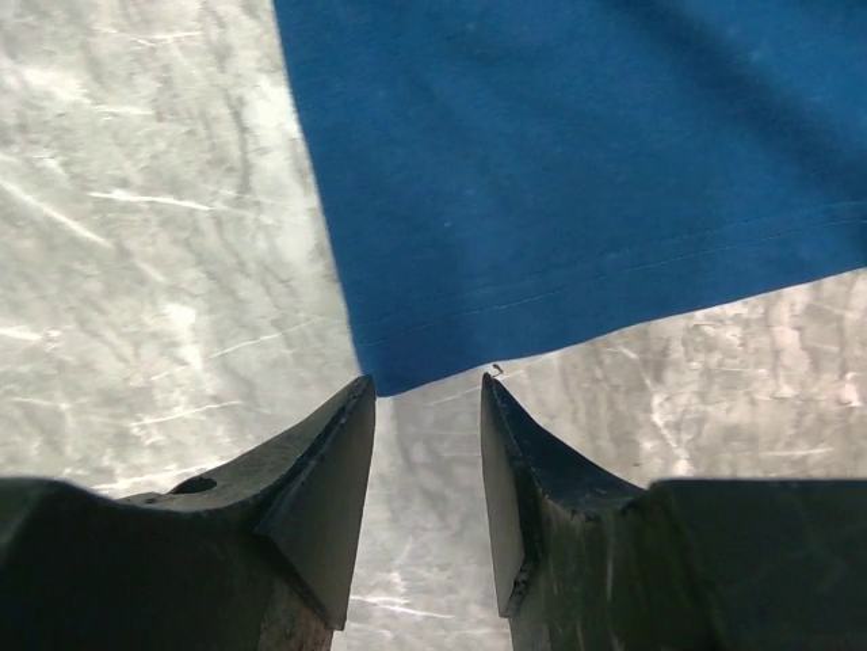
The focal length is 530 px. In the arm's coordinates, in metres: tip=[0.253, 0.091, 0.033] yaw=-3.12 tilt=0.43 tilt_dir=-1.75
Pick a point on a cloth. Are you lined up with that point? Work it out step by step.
Cloth: pixel (549, 175)
Spot straight below the gripper: (421, 348)
Error right in the image: about 0.037 m
Error up in the image: about 0.054 m
Image right, in the arm's axes = (cos(yaw), sin(yaw)) = (cos(-3.12), sin(-3.12)) = (-1.000, -0.022)
Image up, in the arm's axes = (-sin(yaw), cos(yaw)) = (0.022, -1.000)
Move = error right * image right + error up * image up = 0.037 * (-1.000, -0.022) + 0.054 * (0.022, -1.000) = (-0.036, -0.055) m
Goal = tip + move = (0.253, 0.091) + (-0.036, -0.055) = (0.217, 0.036) m
Distance to move = sqrt((-0.036)^2 + (-0.055)^2) = 0.066 m
Lined up (within 0.02 m)? 0.066 >= 0.02, so no
